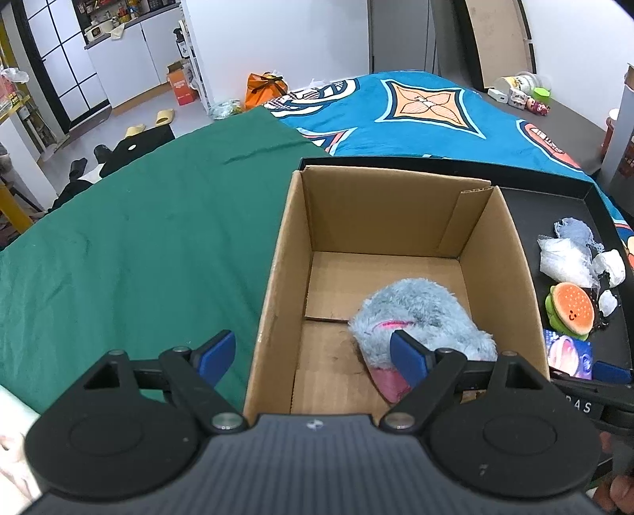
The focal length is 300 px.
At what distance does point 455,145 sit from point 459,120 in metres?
0.083

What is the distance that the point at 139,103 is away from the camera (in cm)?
183.9

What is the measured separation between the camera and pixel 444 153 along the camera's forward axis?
1.158 ft

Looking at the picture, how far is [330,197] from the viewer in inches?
8.28

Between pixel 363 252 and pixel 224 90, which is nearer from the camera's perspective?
pixel 363 252

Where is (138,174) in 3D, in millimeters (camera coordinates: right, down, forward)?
(-290, -148, 415)

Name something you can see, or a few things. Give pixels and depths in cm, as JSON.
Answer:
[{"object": "cardboard box", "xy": [281, 246], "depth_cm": 15.9}, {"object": "green cloth", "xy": [138, 238], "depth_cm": 33.0}]

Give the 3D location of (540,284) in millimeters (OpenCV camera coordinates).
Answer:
(220, 21, 222)

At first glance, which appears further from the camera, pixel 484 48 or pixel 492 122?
pixel 484 48

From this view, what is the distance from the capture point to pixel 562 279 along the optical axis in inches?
7.85

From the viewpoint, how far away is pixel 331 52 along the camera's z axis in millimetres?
1215

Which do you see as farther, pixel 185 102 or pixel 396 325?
pixel 185 102

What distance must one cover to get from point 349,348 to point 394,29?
4.807 ft

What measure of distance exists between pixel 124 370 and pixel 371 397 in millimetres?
161

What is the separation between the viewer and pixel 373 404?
183 mm

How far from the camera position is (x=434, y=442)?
0.049 m

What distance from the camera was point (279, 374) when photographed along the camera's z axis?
0.155 meters

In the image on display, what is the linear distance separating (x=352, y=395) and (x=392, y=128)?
0.372m
